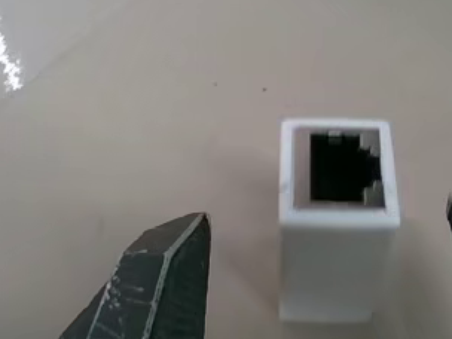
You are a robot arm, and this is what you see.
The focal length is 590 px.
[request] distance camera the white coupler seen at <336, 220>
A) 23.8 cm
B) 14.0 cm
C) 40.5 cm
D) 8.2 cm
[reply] D)
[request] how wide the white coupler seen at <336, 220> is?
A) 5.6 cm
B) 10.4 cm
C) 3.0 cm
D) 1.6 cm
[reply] D)
